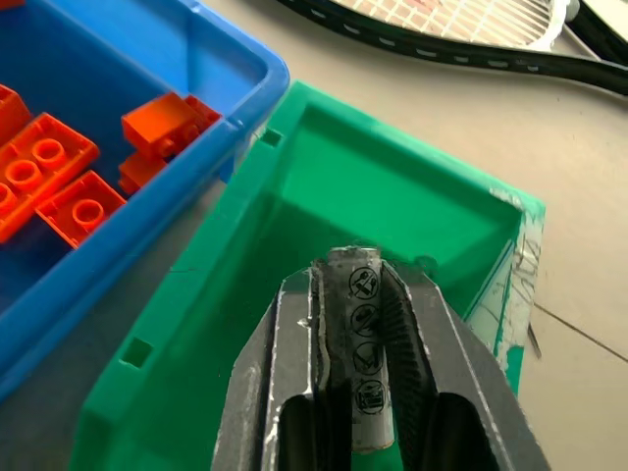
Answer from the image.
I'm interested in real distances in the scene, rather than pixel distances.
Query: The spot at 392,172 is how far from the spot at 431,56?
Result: 17.7 centimetres.
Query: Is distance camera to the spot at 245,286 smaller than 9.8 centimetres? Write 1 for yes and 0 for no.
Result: 0
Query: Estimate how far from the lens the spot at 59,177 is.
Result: 17.6 centimetres.
